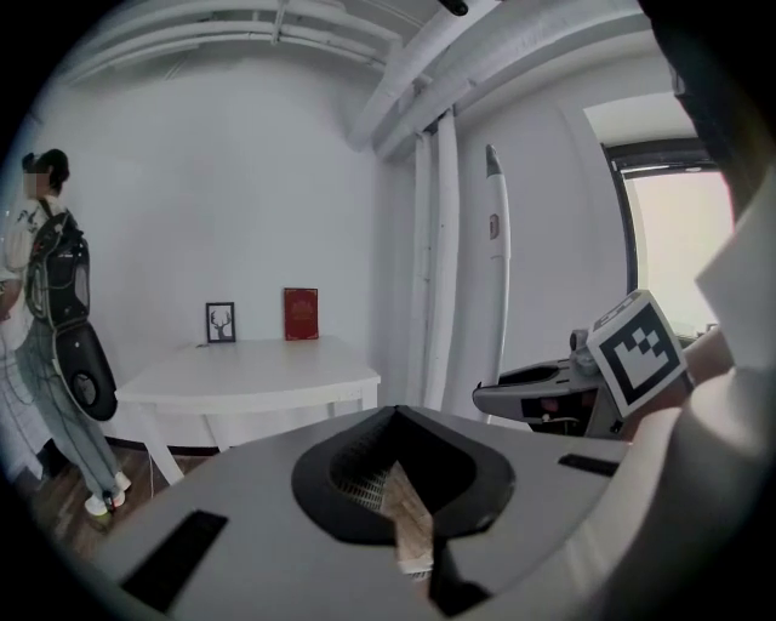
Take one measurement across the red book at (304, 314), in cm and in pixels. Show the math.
Real size ≈ 17.4 cm
Endpoints: (284, 314), (317, 314)
Apparent size = 317 - 284 = 33 px
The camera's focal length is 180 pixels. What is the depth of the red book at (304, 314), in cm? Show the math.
Depth = focal length × real size / apparent size = 180 × 17.4 / 33 = 94.9 cm
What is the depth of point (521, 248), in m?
0.643
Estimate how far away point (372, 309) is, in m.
1.152
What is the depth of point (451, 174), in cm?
69.6
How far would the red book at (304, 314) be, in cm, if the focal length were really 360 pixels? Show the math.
Depth = focal length × real size / apparent size = 360 × 17.4 / 33 = 189.8 cm
